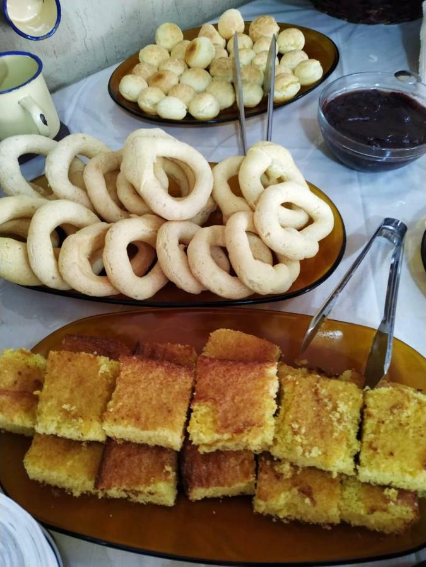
**How far does the camera sit from the slice of yellow cake located at (317, 421)? A rough figure will do.**
472 mm.

**does the oval glass platter located at (211, 299) sit further than 400 mm away from the lens
Reply YES or NO.**
YES.

**So which is further, the handle of mug or the metal serving tong located at (390, 304)?**
The handle of mug.

**Roughly how far is the slice of yellow cake located at (317, 421) from the metal serving tong located at (390, 304) in the actual scene? A rough figure will do.**
131 mm.

**Ranking pixel (326, 17) and pixel (173, 105) by distance from the camera, which comes out farther?**
Pixel (326, 17).

**Pixel (173, 9) or pixel (274, 194): which one is farther away from the camera?**
Pixel (173, 9).

**I need the actual distance from the oval glass platter located at (211, 299) to the handle of mug located at (36, 115), not the on-screen one. A rough figure will do.**
290 mm.

